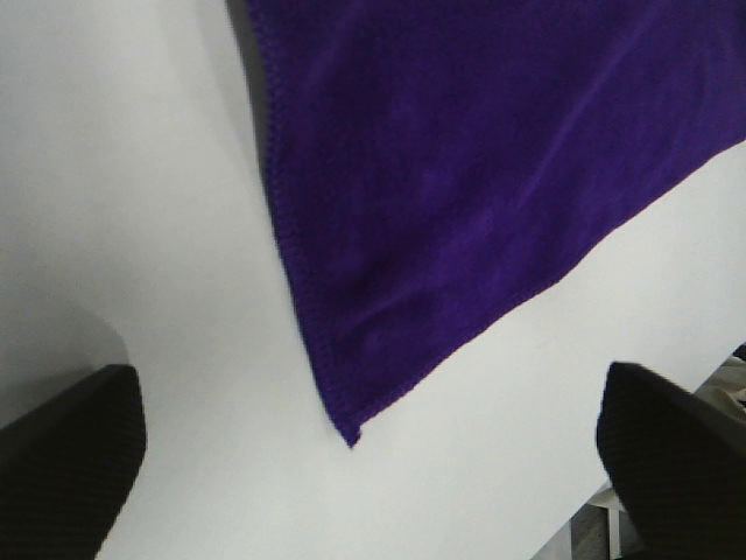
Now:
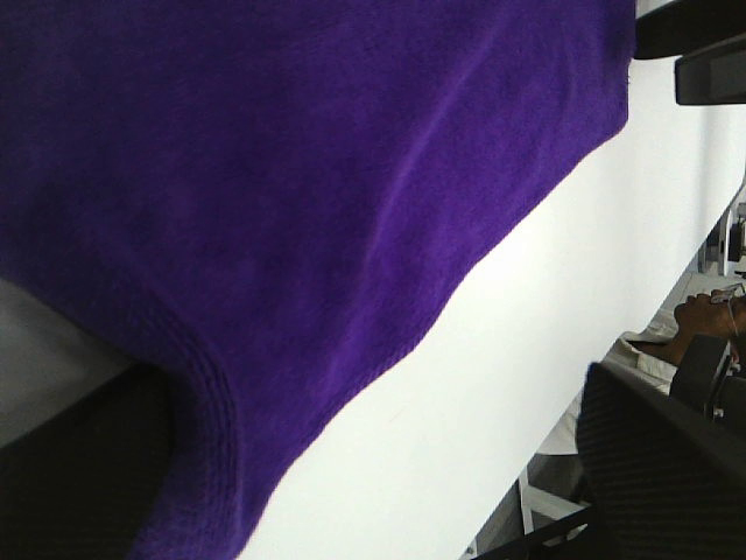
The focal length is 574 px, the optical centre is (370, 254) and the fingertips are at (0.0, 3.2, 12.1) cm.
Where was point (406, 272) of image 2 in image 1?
[558, 216]
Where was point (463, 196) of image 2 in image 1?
[608, 164]
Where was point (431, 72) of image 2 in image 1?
[591, 52]
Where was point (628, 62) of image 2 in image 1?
out of view
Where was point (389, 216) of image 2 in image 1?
[548, 165]
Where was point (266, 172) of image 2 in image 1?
[468, 107]
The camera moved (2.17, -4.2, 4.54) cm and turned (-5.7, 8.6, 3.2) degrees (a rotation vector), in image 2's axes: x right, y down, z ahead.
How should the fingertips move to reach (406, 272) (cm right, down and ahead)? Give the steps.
Match in image 1: (558, 216)
Lens distortion: small
Corrected for the turn = (558, 216) rotated by (5.7, -8.6, -3.2) degrees = (464, 153)
Disparity in y = 153 - 272 = -119 px
Pixels from centre = 153 - 254 = -101 px
Depth = (focal length * move down - pixels from centre * move ahead) / disparity = (574 * (-4.2) - (-101) * 4.54) / (-119) = (-2410.8 - (-458.54)) / (-119) = -1952.26 / (-119) = 16.4 cm
Right of the camera = (x - centre x) * depth / focal length = (406 - 370) * 16.4 / 574 = 1.0 cm
Down from the camera = (y - centre y) * depth / focal length = (272 - 254) * 16.4 / 574 = 0.5 cm
Offset = (right, down, depth) - fingertips = (1.0, 0.5, 16.4) - (0.0, 3.2, 12.1) = (1.0, -2.7, 4.3) cm
Would closing now pinch that exact spot? no
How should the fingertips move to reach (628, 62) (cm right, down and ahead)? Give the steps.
Match in image 1: out of view, so can't triangulate
Estimated depth: about 29.1 cm
Right of the camera: about 12.9 cm
Down from the camera: about -9.6 cm
Offset = (right, down, depth) - fingertips = (12.9, -9.6, 29.1) - (0.0, 3.2, 12.1) = (12.9, -12.8, 17.0) cm
Would closing now pinch that exact spot? no
